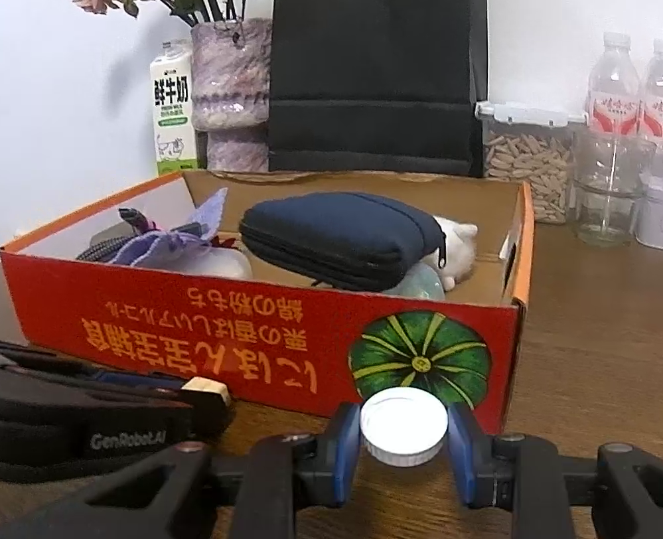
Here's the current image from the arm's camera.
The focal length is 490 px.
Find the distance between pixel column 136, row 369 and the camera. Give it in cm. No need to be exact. About 27 cm from the camera.
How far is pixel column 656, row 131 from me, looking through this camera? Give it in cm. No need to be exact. 46 cm from the camera.
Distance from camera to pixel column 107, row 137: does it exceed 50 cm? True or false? true
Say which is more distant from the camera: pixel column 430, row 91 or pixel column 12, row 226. Pixel column 12, row 226 is further.
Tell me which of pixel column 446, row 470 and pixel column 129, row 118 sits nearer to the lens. Pixel column 446, row 470 sits closer.
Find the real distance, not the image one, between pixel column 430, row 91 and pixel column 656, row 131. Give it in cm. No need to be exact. Looks like 27 cm.
